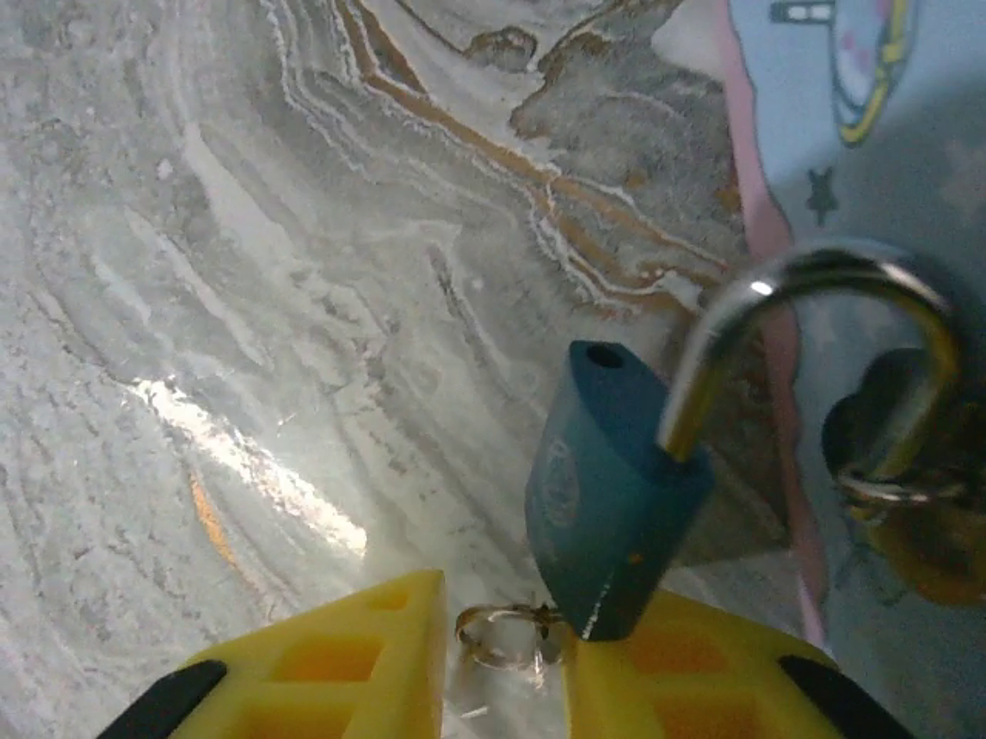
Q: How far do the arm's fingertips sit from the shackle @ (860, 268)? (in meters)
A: It measures 0.068 m.
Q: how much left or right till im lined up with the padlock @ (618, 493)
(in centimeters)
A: From here, 1.1 cm right.
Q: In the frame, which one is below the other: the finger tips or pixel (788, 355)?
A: The finger tips appear below pixel (788, 355) in the frame.
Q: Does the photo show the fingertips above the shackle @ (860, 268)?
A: No.
